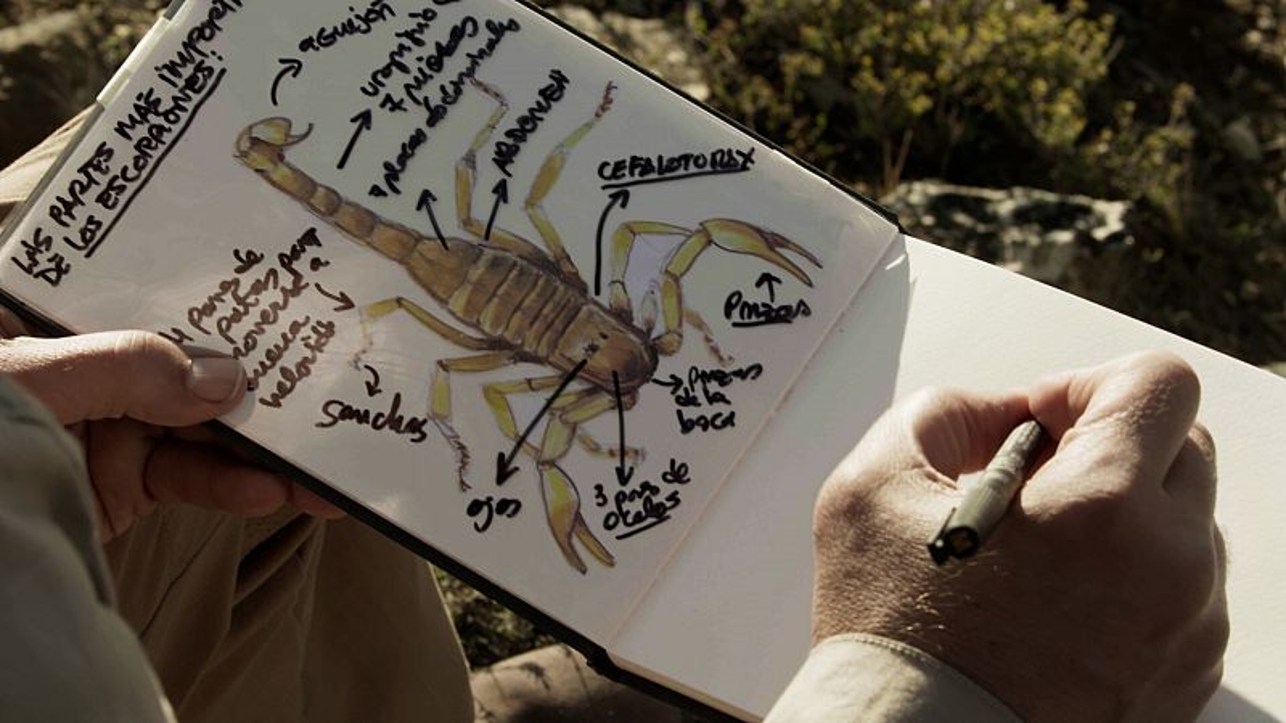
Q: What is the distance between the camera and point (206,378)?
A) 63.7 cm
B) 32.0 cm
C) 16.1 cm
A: A)
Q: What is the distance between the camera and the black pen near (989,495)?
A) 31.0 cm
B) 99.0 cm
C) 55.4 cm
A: C)
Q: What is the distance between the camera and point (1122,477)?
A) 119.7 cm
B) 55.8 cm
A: B)
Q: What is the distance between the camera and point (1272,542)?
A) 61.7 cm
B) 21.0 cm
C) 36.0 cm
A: A)
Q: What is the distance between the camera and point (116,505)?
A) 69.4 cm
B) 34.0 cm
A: A)
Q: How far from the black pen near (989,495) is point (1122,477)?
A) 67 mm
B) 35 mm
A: B)
